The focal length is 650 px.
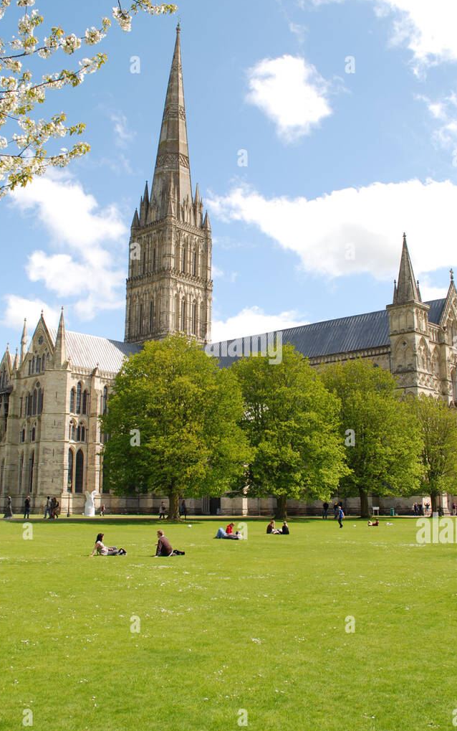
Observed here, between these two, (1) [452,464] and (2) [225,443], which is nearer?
(2) [225,443]

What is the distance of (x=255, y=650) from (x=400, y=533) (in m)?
26.9

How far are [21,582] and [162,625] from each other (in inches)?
217

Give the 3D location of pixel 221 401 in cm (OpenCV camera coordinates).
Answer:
(-48, 258, 4626)

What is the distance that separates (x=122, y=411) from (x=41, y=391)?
30.4 meters

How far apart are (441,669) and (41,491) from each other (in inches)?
2524

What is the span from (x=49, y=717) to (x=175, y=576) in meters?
9.87

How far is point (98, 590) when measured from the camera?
13.7 metres

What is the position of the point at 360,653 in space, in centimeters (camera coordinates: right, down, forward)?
(178, 389, 861)

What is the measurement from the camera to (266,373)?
5132cm

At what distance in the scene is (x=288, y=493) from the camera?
47037 mm

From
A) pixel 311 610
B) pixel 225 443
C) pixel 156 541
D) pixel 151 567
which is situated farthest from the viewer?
pixel 225 443

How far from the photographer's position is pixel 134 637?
959 centimetres

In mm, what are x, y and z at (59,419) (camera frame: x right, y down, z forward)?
(-18086, 5773, 69463)

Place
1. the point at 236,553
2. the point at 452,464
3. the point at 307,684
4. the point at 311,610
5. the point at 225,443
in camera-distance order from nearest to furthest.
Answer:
the point at 307,684, the point at 311,610, the point at 236,553, the point at 225,443, the point at 452,464

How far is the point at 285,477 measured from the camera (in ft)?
154

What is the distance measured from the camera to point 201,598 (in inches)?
506

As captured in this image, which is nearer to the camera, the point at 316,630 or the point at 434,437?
the point at 316,630

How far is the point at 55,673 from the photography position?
306 inches

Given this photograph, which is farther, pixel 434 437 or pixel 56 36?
pixel 434 437

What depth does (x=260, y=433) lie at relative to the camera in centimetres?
4920

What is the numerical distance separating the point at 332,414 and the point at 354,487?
7.87 meters

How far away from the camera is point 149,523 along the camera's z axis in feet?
144
